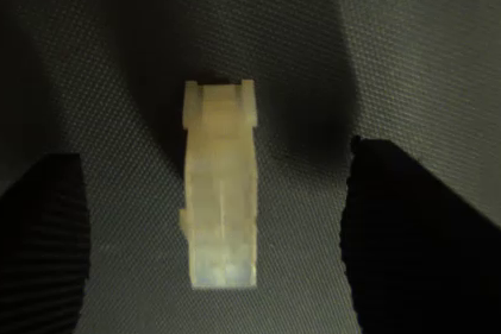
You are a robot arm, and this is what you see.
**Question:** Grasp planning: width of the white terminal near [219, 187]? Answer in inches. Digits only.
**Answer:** 0.5

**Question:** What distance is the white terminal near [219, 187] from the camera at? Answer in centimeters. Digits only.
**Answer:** 11.6

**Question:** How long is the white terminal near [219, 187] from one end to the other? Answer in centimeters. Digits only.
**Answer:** 3.5

